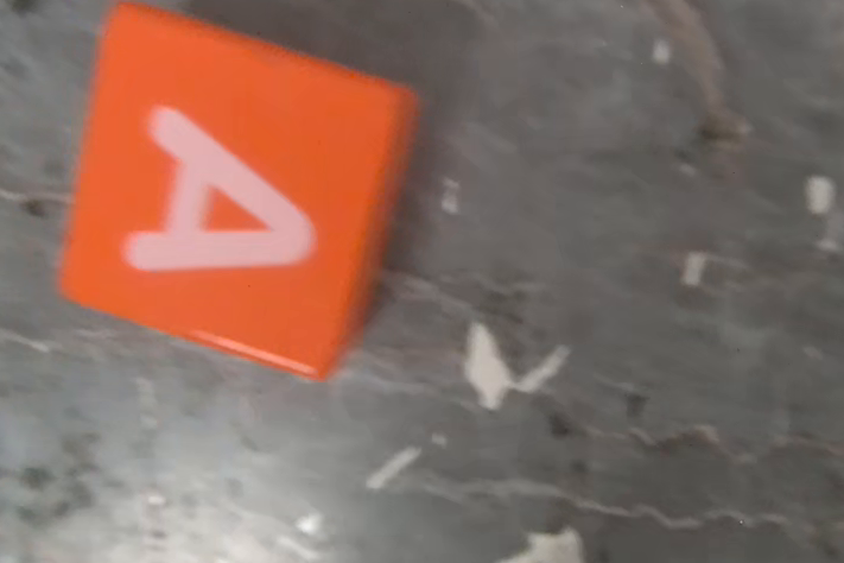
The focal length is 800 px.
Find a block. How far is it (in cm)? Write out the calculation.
Pixel: (245, 145)
Edges: (82, 145), (383, 239)
Size in the image = √((383 - 82)² + (239 - 145)²) = 315 px
Physical size ≈ 3.1 cm
Distance from the camera = focal length × physical size / size in the image = 800 × 3.1 / 315 = 7.9 cm
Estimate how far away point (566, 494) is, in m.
0.098
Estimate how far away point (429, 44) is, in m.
0.089
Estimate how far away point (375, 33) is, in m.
0.089
